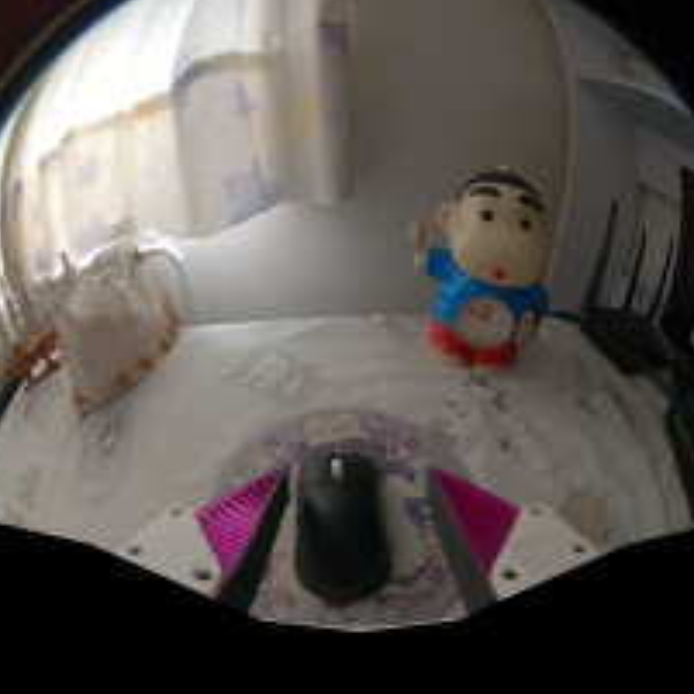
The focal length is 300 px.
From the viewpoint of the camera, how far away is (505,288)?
0.266 m

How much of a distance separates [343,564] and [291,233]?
0.562m

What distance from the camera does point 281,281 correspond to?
25.03 inches

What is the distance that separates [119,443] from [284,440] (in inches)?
7.87

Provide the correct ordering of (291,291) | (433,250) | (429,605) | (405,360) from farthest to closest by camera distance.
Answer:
(291,291), (405,360), (433,250), (429,605)

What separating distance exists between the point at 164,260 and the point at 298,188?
337mm

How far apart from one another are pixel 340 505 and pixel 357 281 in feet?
1.678

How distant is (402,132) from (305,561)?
0.608 meters

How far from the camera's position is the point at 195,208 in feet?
1.328

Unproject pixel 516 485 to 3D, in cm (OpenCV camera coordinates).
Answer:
(15.0, 12.2, 21.7)

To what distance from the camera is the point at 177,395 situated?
310mm

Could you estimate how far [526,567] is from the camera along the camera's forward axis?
57 millimetres

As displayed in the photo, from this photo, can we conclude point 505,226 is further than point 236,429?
No

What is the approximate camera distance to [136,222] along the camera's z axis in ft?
1.515

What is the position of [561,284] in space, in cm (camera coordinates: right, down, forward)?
(51.6, -15.7, 58.5)

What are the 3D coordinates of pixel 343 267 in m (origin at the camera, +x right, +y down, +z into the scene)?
(-0.008, -0.165, 0.615)

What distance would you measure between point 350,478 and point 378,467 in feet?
0.133

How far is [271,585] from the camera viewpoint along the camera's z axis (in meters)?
0.161

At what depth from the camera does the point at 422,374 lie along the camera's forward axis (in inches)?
12.98

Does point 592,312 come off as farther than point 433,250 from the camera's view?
Yes

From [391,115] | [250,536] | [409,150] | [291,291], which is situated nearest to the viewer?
[250,536]

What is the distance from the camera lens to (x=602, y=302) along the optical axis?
542mm

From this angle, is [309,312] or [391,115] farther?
[309,312]
